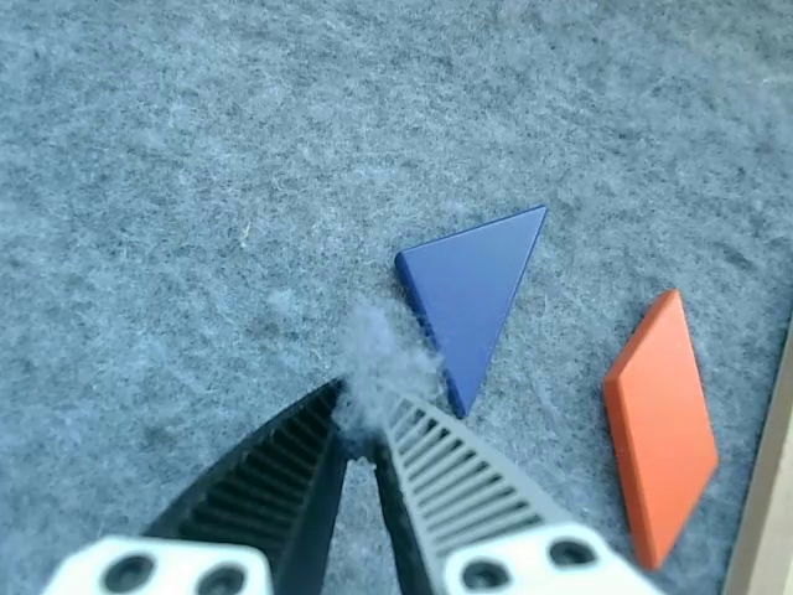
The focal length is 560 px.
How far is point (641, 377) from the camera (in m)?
0.146
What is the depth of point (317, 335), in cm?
14.5
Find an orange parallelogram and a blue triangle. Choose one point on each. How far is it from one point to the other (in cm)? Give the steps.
Orange parallelogram: pixel (659, 429), depth ≈ 14.4 cm
Blue triangle: pixel (477, 291), depth ≈ 14.6 cm
Gap across the image ≈ 5.8 cm
Depth gap = 14.6 − 14.4 = 0.2 cm
Distance = √(gap across the image² + depth gap²) = √(5.8² + 0.2²) = 5.8 cm
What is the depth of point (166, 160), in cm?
15.1
